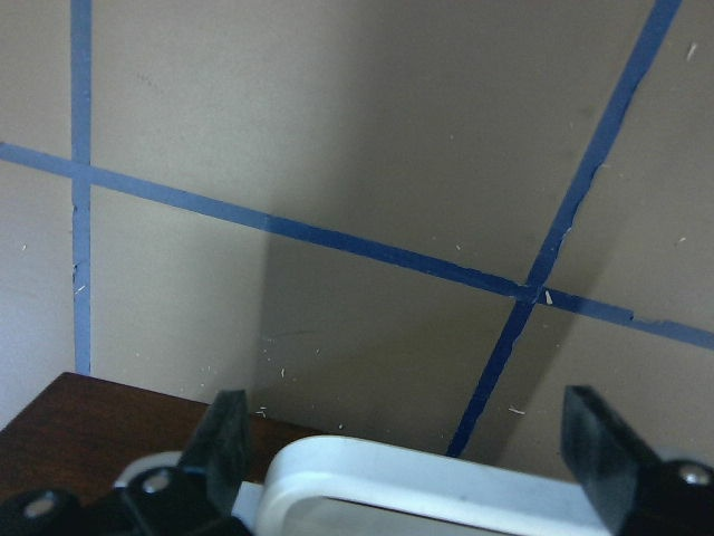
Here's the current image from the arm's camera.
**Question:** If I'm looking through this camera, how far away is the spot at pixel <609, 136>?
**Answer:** 0.232 meters.

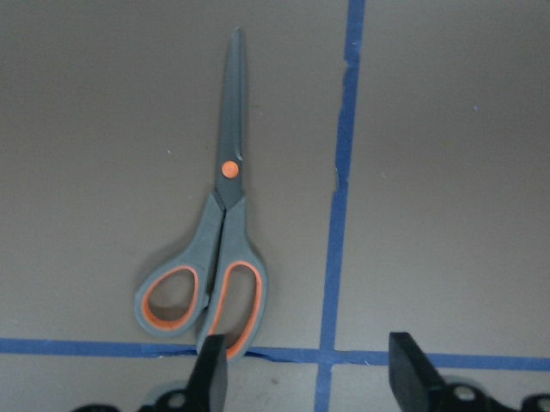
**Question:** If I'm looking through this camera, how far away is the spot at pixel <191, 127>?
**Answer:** 0.239 meters.

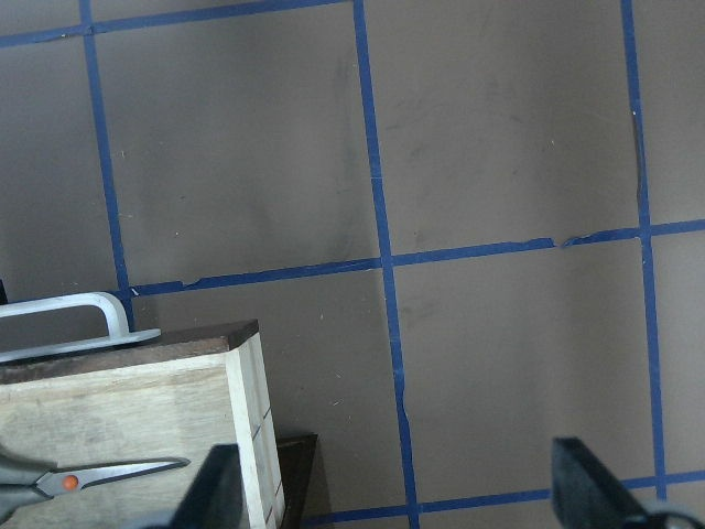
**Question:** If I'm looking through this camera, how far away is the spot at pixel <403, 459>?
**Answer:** 0.484 meters.

